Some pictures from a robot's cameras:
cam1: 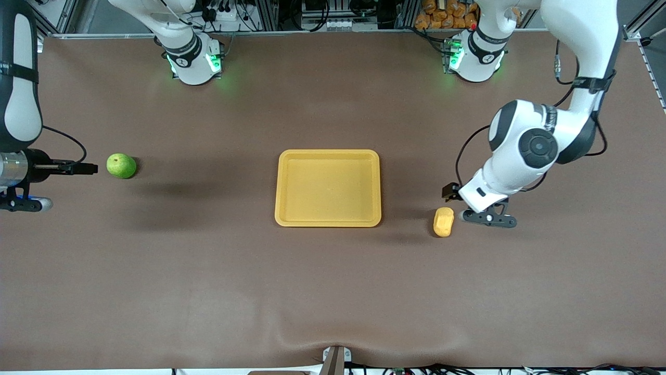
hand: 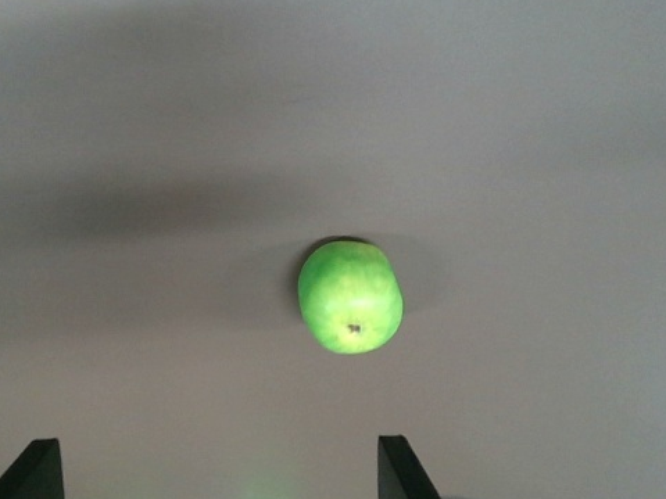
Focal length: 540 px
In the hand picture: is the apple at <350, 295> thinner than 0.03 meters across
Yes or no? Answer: no
